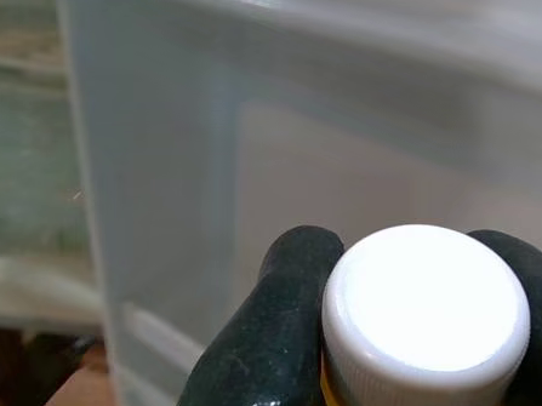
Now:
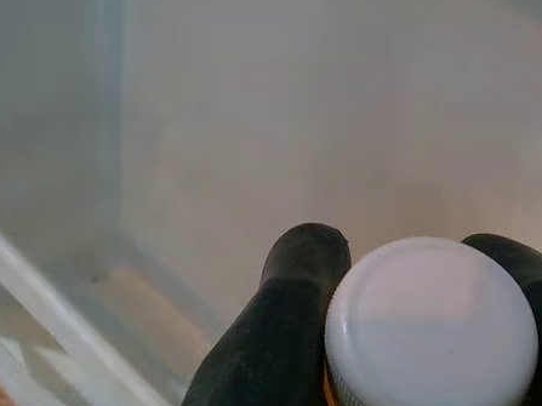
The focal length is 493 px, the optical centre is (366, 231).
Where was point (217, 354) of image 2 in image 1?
on the gripper
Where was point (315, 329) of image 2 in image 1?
on the gripper
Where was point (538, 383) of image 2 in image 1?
on the gripper
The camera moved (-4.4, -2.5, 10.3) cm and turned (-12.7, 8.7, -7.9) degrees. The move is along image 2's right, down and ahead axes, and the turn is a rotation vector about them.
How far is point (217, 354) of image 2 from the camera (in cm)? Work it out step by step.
Match in image 1: it moves with the camera, so can't triangulate
Estimated depth ≈ 6.3 cm
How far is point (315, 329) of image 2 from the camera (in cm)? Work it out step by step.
Match in image 1: it moves with the camera, so can't triangulate
Estimated depth ≈ 6.7 cm
